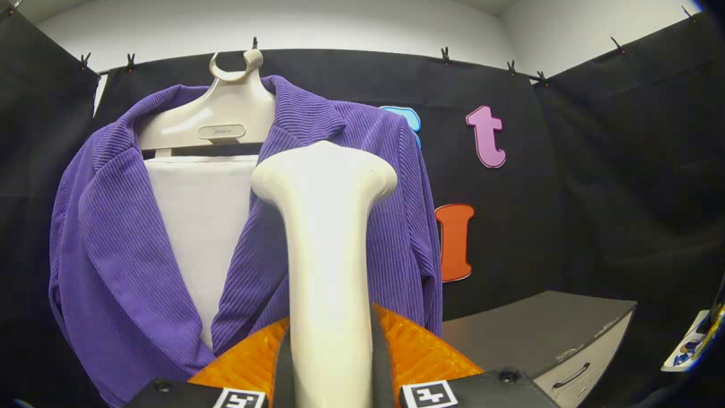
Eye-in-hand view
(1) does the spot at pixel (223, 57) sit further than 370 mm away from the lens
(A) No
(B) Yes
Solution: B
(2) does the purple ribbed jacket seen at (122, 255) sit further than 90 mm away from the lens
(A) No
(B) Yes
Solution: B
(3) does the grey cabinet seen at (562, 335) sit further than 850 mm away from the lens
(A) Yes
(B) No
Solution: B
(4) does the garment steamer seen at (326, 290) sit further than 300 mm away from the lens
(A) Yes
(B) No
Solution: B
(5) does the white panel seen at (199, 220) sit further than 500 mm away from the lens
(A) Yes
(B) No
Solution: B
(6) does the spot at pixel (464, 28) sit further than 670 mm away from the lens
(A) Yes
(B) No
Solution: A
